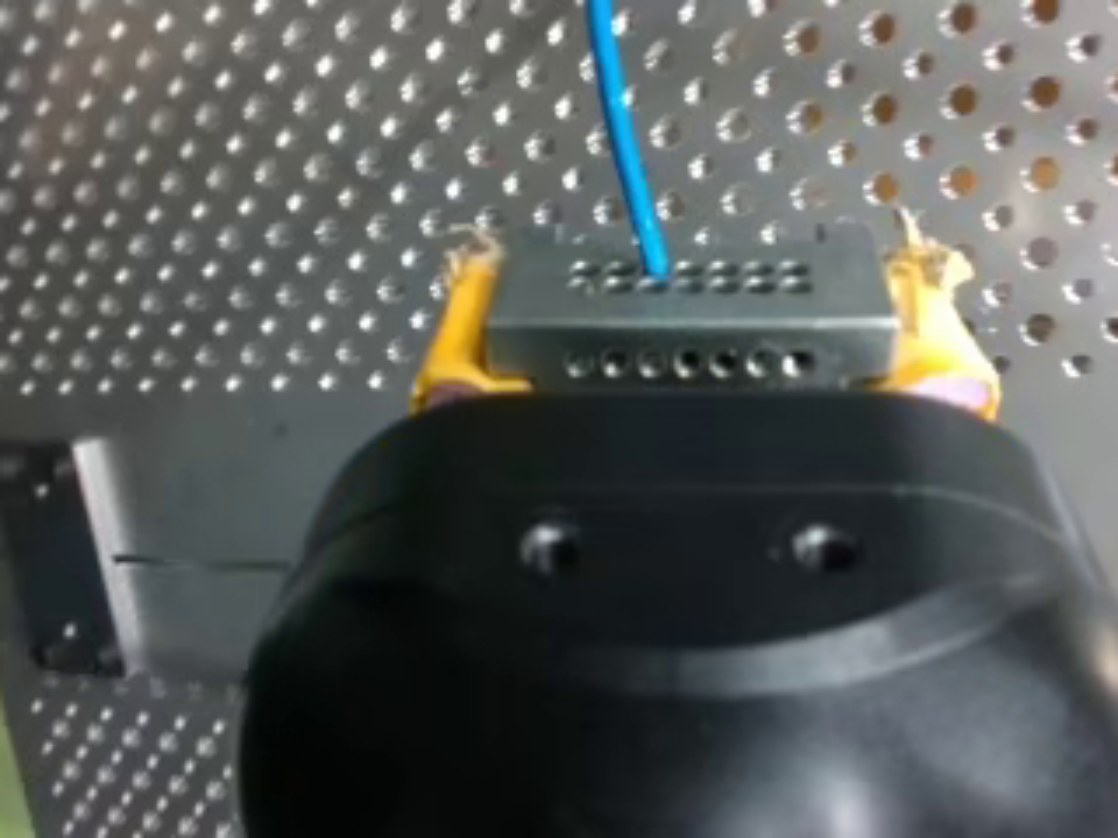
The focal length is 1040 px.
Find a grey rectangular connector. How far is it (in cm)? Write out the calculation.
Position in the image: (763, 319)
Endpoints: (494, 305), (892, 305)
Span in pixels = 892 - 494 = 398 px
Real span ≈ 4.6 cm
Distance from the camera = focal length × real span / span in pixels = 1040 × 4.6 / 398 = 12.0 cm
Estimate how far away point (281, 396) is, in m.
0.37
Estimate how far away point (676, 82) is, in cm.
29.5
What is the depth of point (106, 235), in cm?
37.6
